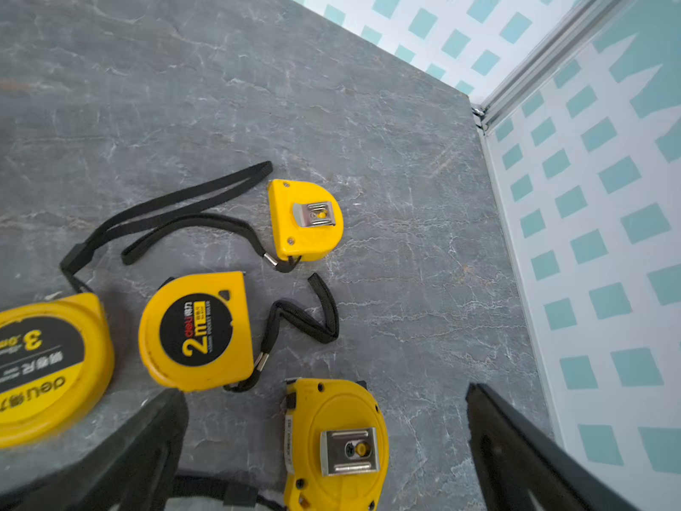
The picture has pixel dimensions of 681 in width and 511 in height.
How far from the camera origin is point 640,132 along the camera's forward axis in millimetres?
331

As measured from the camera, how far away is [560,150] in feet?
1.329

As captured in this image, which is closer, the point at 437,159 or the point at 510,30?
the point at 437,159

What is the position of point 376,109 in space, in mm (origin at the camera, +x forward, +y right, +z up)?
(360, 44, 172)

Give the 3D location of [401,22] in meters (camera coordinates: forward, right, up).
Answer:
(0.430, 0.091, 0.328)

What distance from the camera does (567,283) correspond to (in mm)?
362

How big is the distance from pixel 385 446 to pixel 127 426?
139mm

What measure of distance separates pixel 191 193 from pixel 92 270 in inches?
3.00

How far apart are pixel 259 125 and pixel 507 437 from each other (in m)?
0.273

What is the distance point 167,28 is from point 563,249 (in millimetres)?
501

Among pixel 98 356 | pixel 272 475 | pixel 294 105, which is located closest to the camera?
pixel 98 356

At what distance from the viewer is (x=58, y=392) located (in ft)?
0.382

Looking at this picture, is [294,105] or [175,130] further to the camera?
[294,105]

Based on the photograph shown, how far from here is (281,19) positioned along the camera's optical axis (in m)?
0.353

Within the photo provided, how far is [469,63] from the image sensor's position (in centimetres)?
47.6

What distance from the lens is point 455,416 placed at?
0.751 feet

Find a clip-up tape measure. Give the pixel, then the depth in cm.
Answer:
(337, 446), 15.4 cm

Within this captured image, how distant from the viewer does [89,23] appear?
22.8 centimetres
